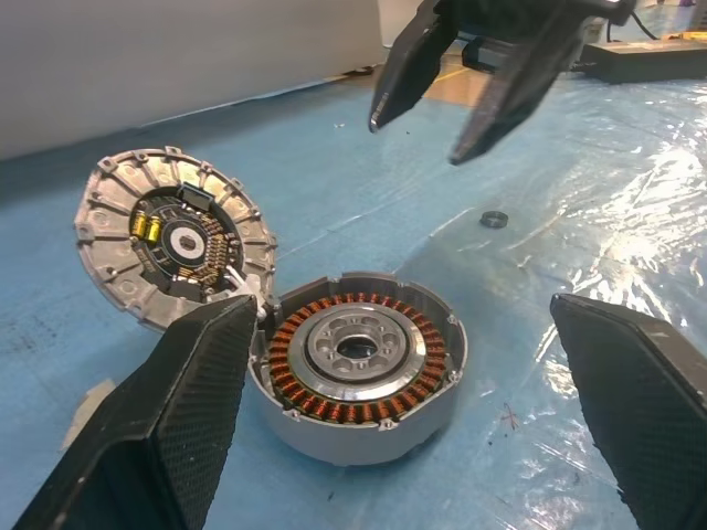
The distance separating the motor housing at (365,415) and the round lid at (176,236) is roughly 11 cm.
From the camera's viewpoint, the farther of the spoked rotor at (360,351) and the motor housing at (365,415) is the spoked rotor.
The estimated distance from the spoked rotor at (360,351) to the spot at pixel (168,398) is 14 cm.
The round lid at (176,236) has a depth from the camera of 20 cm.
